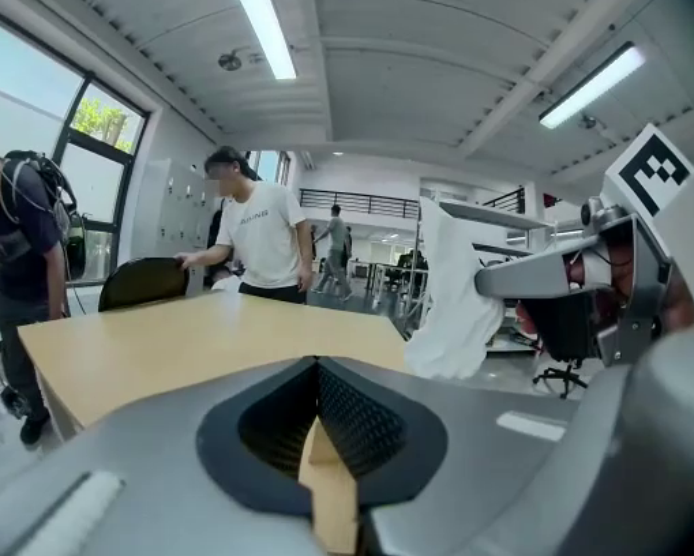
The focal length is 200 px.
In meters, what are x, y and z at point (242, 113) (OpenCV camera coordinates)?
(-1.319, -2.159, 1.978)

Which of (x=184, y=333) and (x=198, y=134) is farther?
(x=198, y=134)

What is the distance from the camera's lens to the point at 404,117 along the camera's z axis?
80.65 inches

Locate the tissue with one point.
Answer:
[454, 300]

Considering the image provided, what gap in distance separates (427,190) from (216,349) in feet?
20.206

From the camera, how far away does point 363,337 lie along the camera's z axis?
28.22 inches

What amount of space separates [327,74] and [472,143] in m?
1.947

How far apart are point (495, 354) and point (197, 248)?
4.020 m

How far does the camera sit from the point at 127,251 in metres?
1.466

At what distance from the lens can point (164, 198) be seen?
1428 millimetres

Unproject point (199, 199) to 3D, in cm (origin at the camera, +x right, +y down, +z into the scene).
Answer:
(-171.8, -91.4, 193.3)

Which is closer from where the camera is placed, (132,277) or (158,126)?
(132,277)

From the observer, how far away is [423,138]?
7.965 feet

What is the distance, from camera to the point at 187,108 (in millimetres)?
1546

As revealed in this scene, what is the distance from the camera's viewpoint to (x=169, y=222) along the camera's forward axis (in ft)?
5.156

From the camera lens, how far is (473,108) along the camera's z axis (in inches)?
65.49

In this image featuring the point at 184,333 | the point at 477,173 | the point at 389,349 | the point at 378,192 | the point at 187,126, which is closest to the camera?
the point at 184,333

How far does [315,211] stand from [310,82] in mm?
3632
